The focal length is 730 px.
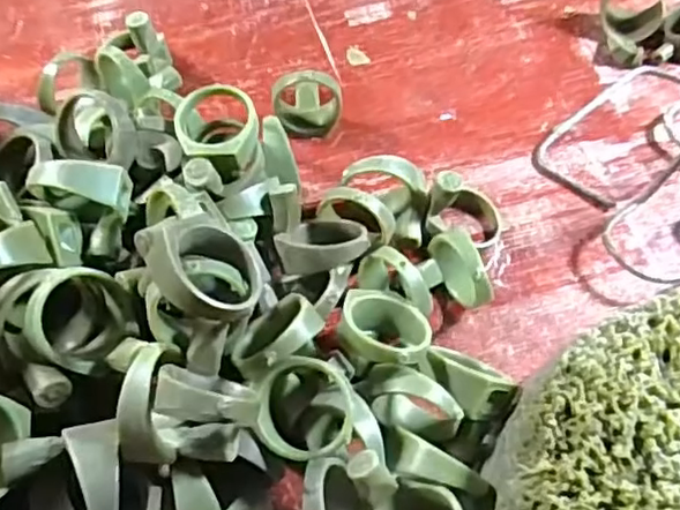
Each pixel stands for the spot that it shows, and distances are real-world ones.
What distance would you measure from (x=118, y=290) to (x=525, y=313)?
0.391 feet

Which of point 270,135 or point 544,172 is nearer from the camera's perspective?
point 270,135

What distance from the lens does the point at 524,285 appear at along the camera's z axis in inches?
8.91

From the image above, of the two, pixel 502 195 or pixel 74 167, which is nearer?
pixel 74 167

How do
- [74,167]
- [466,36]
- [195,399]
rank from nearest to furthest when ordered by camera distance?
[195,399], [74,167], [466,36]

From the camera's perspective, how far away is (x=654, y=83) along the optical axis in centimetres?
28.0

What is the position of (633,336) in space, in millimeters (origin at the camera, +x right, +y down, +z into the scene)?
(69, 19, 170)

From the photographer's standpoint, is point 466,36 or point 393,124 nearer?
point 393,124

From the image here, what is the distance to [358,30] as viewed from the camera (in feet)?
0.954

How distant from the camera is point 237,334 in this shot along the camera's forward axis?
0.178 metres

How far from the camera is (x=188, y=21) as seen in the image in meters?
0.290

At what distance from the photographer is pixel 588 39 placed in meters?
0.292

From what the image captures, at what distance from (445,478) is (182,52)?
189 mm

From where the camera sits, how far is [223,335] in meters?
0.176

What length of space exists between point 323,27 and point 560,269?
0.137m

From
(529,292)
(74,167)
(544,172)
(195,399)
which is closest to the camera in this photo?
(195,399)

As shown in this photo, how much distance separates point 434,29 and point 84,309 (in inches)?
7.14

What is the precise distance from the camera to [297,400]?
7.16 inches

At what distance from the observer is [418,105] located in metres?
0.269

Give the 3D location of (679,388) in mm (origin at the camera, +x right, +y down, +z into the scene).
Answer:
(75, 30, 160)

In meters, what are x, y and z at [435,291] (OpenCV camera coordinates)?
(0.030, 0.011, 0.224)

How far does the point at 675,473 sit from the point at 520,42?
0.191 m

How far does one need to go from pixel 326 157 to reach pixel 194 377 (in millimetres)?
109
